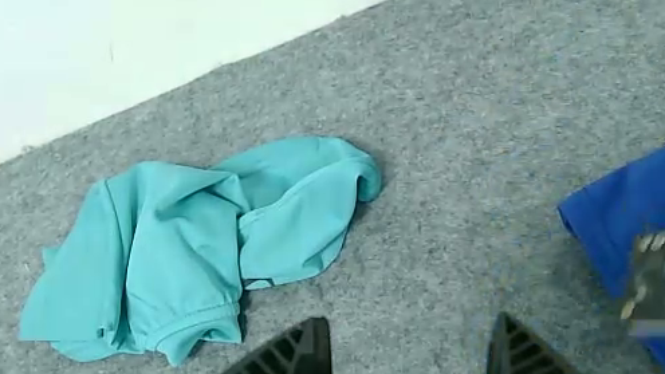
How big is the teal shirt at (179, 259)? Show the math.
Physical span ≈ 21.7 cm
Edge pixels: (35, 283), (346, 233)
Span in pixels = √((346 - 35)² + (283 - 233)²) = 315 px
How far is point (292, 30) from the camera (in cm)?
48.3
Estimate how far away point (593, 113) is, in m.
0.386
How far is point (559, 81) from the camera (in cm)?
40.3
